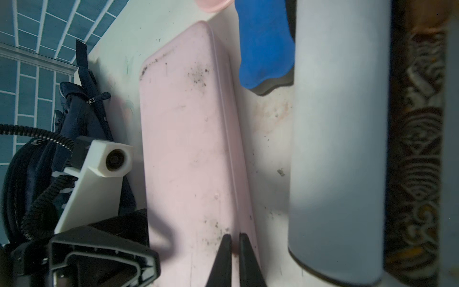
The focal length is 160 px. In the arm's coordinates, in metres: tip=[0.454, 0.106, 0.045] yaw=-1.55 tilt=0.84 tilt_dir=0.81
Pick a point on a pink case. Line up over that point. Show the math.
Pink case: pixel (188, 149)
Spot straight below the gripper: (255, 227)
Error right in the picture ≈ -0.037 m
Error up in the picture ≈ 0.053 m
Picture right, in the arm's axes = (cos(yaw), sin(yaw)) = (cos(-1.55), sin(-1.55)) = (0.021, -1.000)
Picture up, in the arm's axes = (-sin(yaw), cos(yaw)) = (1.000, 0.021)
Move = error right × picture right + error up × picture up = -0.037 × (0.021, -1.000) + 0.053 × (1.000, 0.021) = (0.052, 0.038) m
Target = tip + move = (0.454, 0.106) + (0.052, 0.038) = (0.506, 0.144) m
Distance to move = √(0.052² + 0.038²) = 0.064 m
Lined up before the move (within 0.02 m)? 0.064 ≥ 0.02, so no
